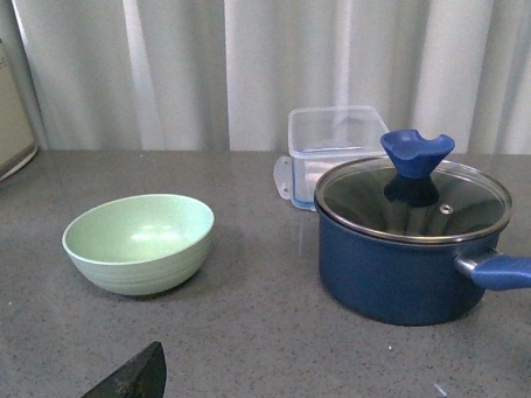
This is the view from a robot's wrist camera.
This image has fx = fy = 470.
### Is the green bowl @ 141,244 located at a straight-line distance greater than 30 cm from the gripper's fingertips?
yes

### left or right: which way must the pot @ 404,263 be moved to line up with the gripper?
left

